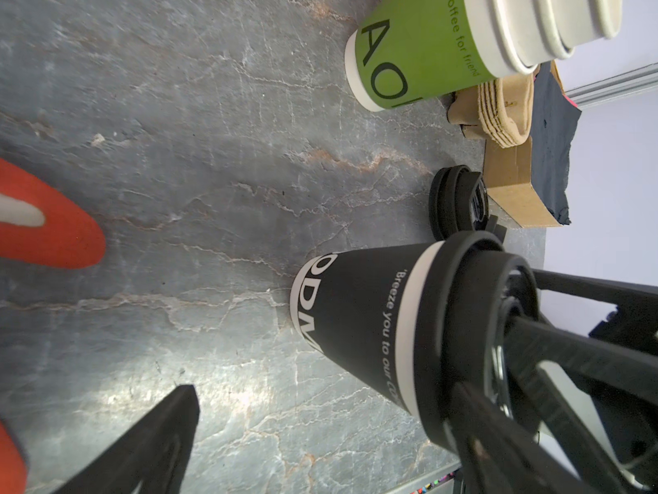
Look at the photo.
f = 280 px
what depth is the spot at pixel (382, 54) at
[a] 19.1 centimetres [b] 10.8 centimetres [c] 33.9 centimetres
a
From this vantage point, how far off is the spot at pixel (396, 364)?
[a] 10.5 centimetres [b] 20.3 centimetres [c] 39.0 centimetres [d] 75.0 centimetres
a
What's farther from the viewpoint: the spot at pixel (467, 454) or the spot at pixel (527, 455)?
[a] the spot at pixel (527, 455) [b] the spot at pixel (467, 454)
b
how much further is the spot at pixel (401, 126) than the spot at pixel (86, 120) from the cam
[a] 24.3 centimetres [b] 15.6 centimetres
b
Kindly provide the distance between the spot at pixel (382, 54) and the spot at pixel (86, 120).
[a] 36.6 centimetres [b] 8.6 centimetres [c] 75.8 centimetres [d] 17.7 centimetres
d
What's the range from the camera to the spot at pixel (399, 203)?
[a] 27.3 centimetres [b] 13.2 centimetres [c] 56.7 centimetres [d] 117.5 centimetres
a
